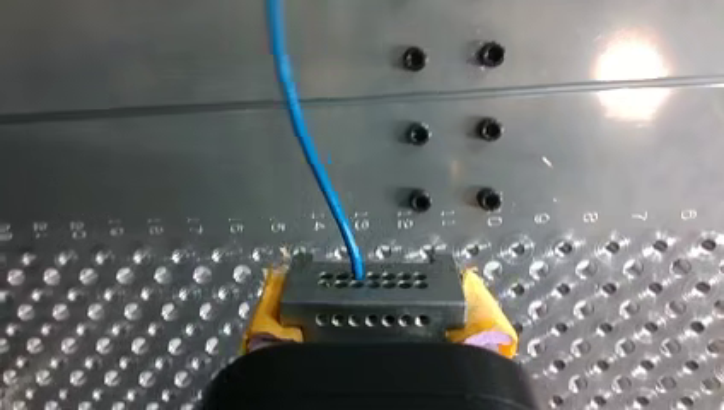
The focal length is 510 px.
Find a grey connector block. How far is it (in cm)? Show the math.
Position in the image: (398, 306)
Edge pixels: (282, 298), (463, 298)
Span in pixels = 463 − 282 = 181 px
Real span ≈ 4.3 cm
Depth = focal length × real span / span in pixels = 510 × 4.3 / 181 = 12.1 cm
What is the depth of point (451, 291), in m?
0.123
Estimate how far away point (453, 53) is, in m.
0.210
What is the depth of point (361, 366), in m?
0.085
